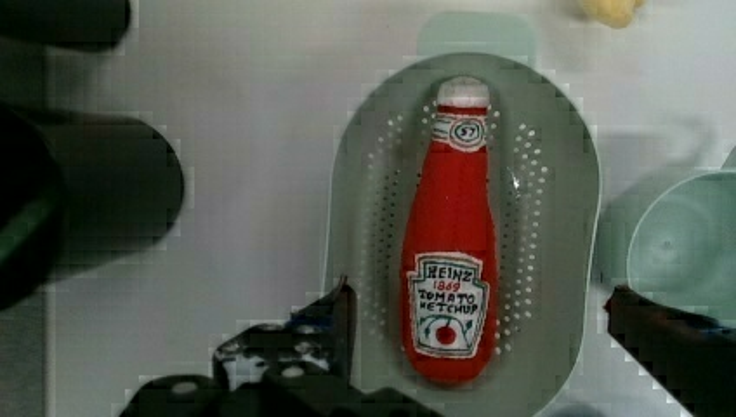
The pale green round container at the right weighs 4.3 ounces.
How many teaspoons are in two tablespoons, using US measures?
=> There are six teaspoons in two tablespoons.
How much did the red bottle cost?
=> I can't tell the bottle's price from the photo.
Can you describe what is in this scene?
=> A red Heinz tomato ketchup bottle with a white cap lies in a grey-green tray with small holes, on a pale surface. Dark rounded objects are at the left, a pale green round container is at the right, and part of a yellowish lump shows at the top. Two dark gripper fingers reach in from the bottom corners.
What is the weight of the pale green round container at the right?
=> It weighs 4.3 ounces.
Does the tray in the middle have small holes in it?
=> Yes, the tray has many small holes.
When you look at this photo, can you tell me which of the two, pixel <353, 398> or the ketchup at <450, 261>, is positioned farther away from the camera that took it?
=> the ketchup at <450, 261>
